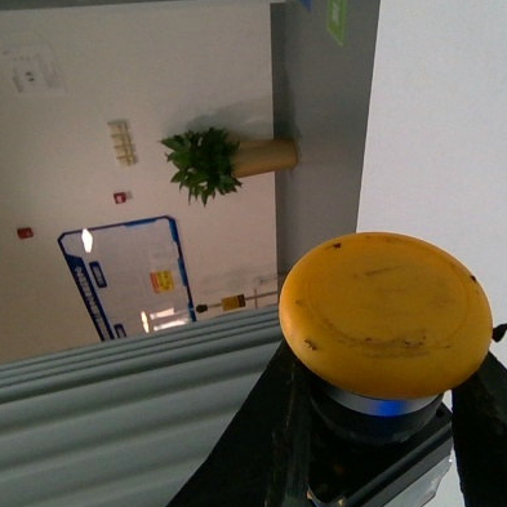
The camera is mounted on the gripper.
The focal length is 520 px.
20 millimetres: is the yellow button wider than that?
Yep.
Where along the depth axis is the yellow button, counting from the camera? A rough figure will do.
80 millimetres.
